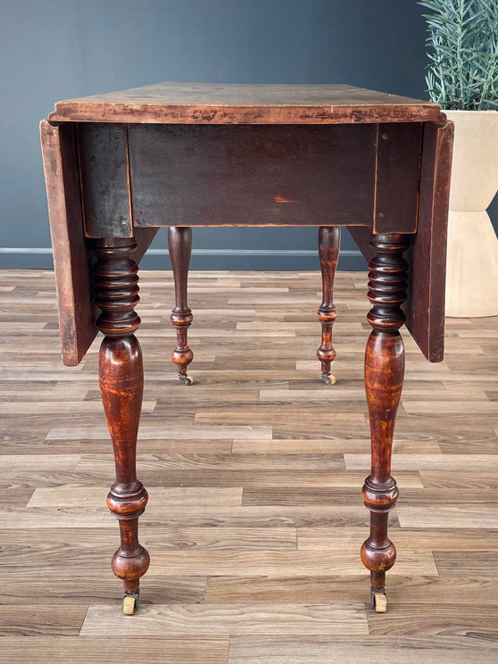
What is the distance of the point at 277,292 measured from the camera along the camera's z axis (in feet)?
10.1

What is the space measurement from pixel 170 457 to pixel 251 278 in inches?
69.1

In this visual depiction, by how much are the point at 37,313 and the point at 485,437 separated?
176 cm

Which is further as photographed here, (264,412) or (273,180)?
(264,412)

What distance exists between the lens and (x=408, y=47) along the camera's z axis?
3221 millimetres

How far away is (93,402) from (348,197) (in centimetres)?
120

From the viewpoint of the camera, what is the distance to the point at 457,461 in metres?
1.66

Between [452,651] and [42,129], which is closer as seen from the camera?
[42,129]

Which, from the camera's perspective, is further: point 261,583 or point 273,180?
point 261,583

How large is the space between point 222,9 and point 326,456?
233cm

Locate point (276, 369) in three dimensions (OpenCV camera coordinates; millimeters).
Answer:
(84, 114, 2212)

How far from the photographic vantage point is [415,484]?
1.56m

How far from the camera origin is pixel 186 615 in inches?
46.5

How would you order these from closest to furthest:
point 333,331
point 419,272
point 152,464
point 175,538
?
1. point 419,272
2. point 175,538
3. point 152,464
4. point 333,331

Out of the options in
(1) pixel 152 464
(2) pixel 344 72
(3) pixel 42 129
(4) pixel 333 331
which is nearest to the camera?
(3) pixel 42 129

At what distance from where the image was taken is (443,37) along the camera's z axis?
286 centimetres

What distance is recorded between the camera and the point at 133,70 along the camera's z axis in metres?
3.30

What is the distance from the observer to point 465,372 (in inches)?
86.1

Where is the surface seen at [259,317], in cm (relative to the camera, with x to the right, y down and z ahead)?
(4, -6, 273)

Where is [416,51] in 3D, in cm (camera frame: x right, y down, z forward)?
(75, -126, 323)

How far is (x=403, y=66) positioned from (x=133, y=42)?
4.04 ft

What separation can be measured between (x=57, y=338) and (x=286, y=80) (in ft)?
5.35

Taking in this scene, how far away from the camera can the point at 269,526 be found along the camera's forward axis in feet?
4.66
